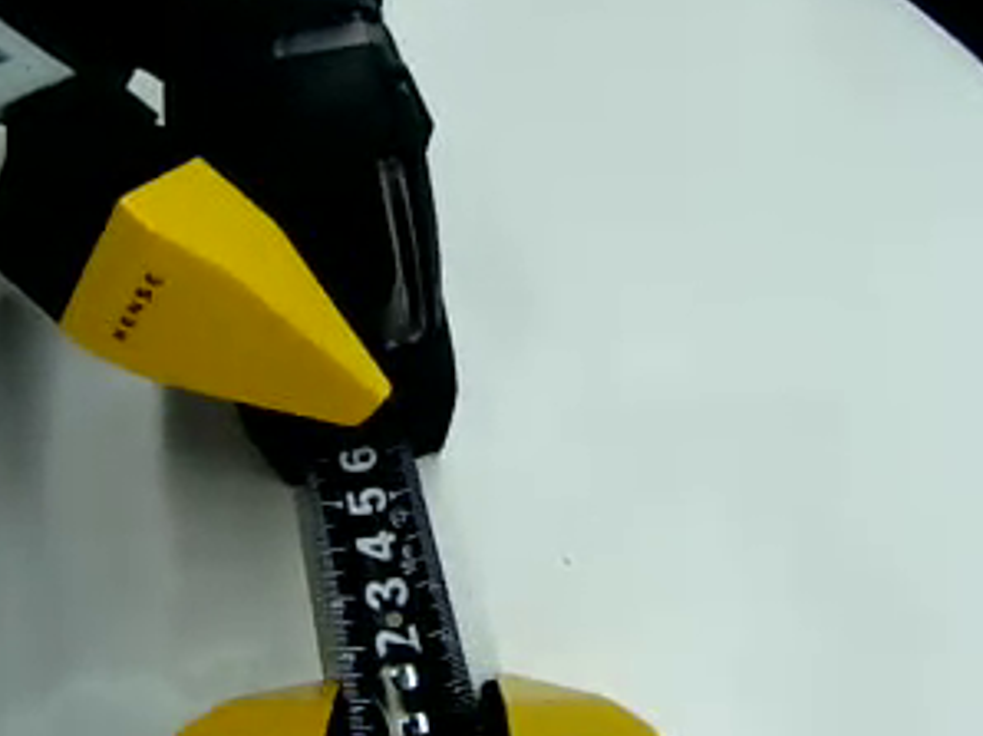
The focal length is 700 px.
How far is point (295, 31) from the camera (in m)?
0.109
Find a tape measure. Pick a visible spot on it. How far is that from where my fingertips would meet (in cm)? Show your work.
Where the fingertips would meet: pixel (418, 673), depth ≈ 12.5 cm
Tape measure: pixel (380, 592), depth ≈ 11.7 cm
Ahead = object depth - fingertip depth = 11.7 - 12.5 = -0.8 cm
Right of the fingertips ≈ -0.7 cm
Down from the fingertips ≈ -2.0 cm
Straight-line distance = √(ahead² + right² + down²) = √((-0.8)² + (-0.7)² + (-2.0)²) = 2.3 cm
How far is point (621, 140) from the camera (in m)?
0.217
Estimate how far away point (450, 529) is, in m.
0.145
